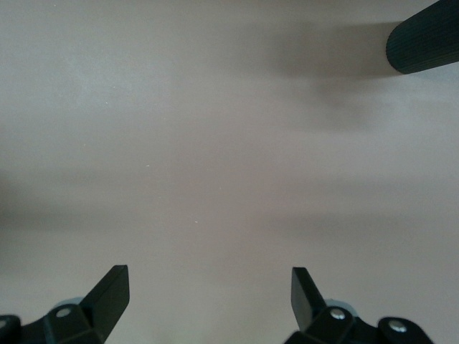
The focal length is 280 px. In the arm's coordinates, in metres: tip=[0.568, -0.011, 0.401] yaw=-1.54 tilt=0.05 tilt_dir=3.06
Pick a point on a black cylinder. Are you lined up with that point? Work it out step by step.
Black cylinder: at (423, 43)
Spot straight below the gripper: (224, 170)
Error right in the picture ≈ 0.294 m
Error up in the picture ≈ 0.203 m
Picture right, in the arm's axes = (cos(yaw), sin(yaw)) = (cos(-1.54), sin(-1.54)) = (0.031, -1.000)
Picture up, in the arm's axes = (-sin(yaw), cos(yaw)) = (1.000, 0.031)
Move = error right × picture right + error up × picture up = 0.294 × (0.031, -1.000) + 0.203 × (1.000, 0.031) = (0.212, -0.288) m
New position = tip + move = (0.568, -0.011) + (0.212, -0.288) = (0.780, -0.299) m
Distance to move = √(0.212² + (-0.288)²) = 0.358 m
Lined up (within 0.02 m)? 0.358 ≥ 0.02, so no
